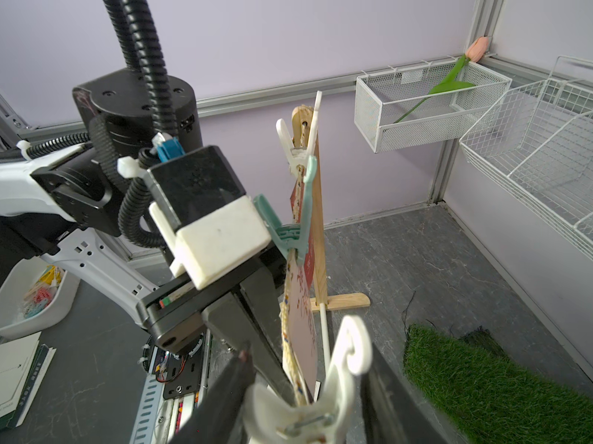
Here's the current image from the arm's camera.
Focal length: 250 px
Query: Not the pixel distance, the real one: how far is pixel column 242, row 111 from pixel column 354, row 79? Tell me briefly.
Result: Somewhere around 263 mm.
Query: Depth-wise, which is further back, pixel column 94, row 117 or pixel column 358, row 131? Tell me briefly.
Result: The farther one is pixel column 358, row 131.
Query: How far apart are pixel column 251, row 366 and pixel column 358, row 131 in real space, point to point? Tell me briefly.
Result: Straight line: 639 mm.
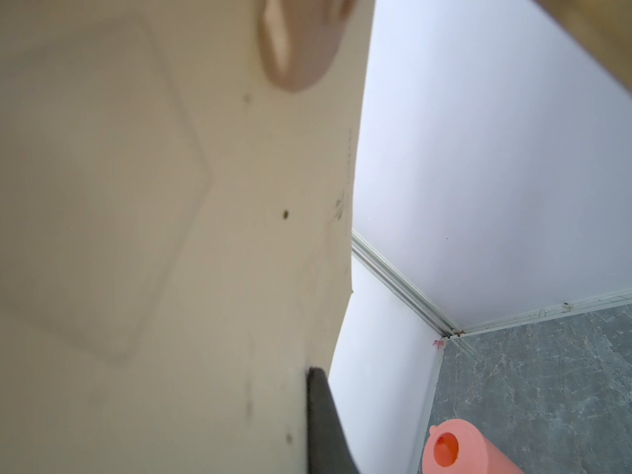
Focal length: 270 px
Query: Not the pixel distance, the real one: how far is pixel column 457, row 353 from pixel column 426, row 200? Tell me briefly.
Result: Somewhere around 346 mm.
Query: Depth-wise, which is further back, pixel column 457, row 353 or pixel column 561, row 130? Tell me briefly.
Result: The farther one is pixel column 457, row 353.
Query: How far apart are pixel column 505, row 205 and pixel column 561, row 130 in real space, point to point? Tell me briefly.
Result: Straight line: 122 mm.
